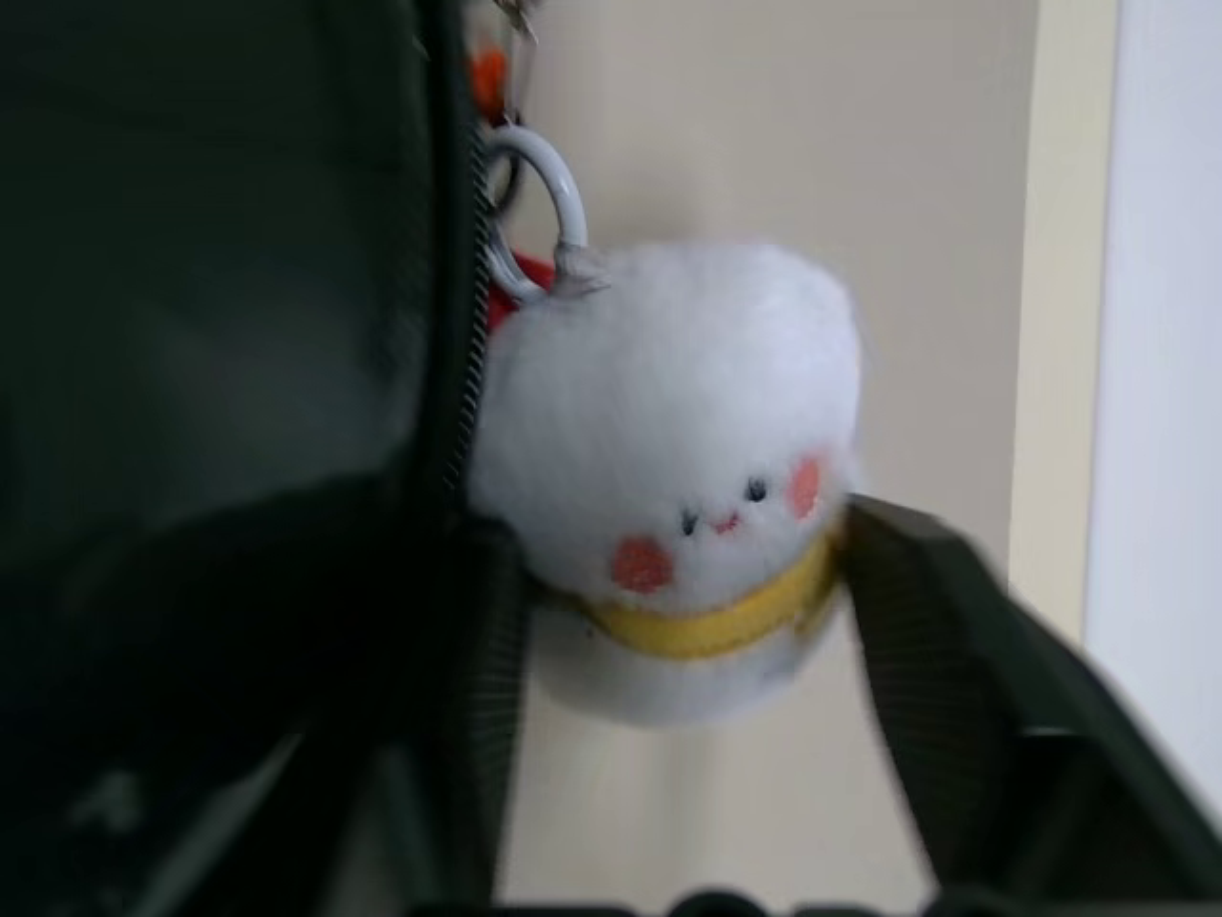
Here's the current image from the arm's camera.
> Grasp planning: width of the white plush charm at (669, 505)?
Approx. 4.5 centimetres.
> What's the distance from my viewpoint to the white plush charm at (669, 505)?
Approx. 8.2 centimetres.
